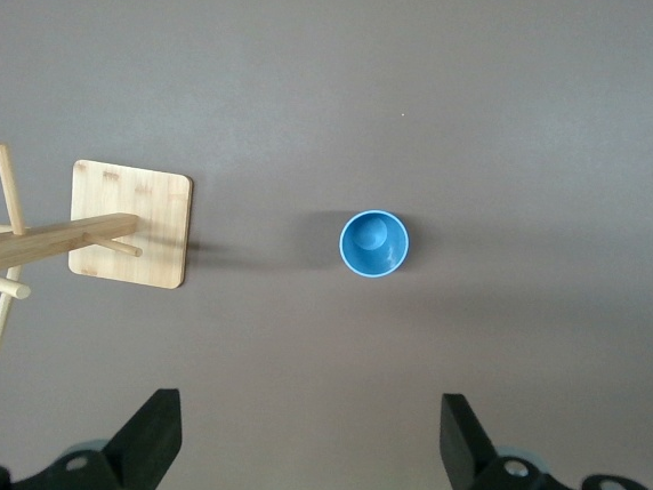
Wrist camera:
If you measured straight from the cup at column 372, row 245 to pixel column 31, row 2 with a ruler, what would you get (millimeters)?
About 552 millimeters.
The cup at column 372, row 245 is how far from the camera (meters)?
Roughly 0.616 meters from the viewpoint.
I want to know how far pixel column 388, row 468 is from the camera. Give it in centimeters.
Looks like 67.1 centimeters.
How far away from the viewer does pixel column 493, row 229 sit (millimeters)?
About 609 millimeters from the camera.
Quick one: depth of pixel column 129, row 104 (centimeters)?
About 60.5 centimeters from the camera.
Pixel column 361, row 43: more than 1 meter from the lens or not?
no
